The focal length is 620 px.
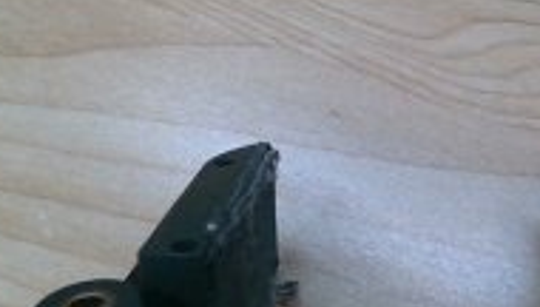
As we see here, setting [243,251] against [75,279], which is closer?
[243,251]

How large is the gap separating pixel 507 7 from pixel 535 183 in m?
0.04

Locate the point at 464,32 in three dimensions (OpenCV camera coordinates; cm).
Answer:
(4.2, -2.6, 13.0)

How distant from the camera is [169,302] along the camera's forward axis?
0.07 metres

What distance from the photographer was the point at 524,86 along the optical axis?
0.12 meters

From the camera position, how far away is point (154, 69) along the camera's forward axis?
135 millimetres

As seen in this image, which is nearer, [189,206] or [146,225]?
[189,206]

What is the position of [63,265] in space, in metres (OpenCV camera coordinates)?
(-0.035, 0.020, 0.115)

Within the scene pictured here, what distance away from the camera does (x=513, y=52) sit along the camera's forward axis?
0.412 feet

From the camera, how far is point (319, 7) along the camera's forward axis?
0.14 meters

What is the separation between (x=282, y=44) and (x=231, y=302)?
0.07 m

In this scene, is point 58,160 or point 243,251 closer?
point 243,251

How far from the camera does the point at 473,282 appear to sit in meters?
0.10

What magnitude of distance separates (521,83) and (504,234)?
3.5cm

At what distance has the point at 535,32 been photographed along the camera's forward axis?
5.01 inches

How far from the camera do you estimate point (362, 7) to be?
0.450 feet

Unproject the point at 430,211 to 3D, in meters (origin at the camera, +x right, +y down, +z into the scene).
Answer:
(0.029, 0.011, 0.110)

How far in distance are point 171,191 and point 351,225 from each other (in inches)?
1.34

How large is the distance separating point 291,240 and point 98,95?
0.05 metres

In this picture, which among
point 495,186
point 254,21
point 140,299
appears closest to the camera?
point 140,299

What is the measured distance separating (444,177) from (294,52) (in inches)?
1.68

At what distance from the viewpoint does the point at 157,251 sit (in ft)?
0.23

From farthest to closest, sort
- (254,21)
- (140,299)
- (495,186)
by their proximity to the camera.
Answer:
(254,21)
(495,186)
(140,299)
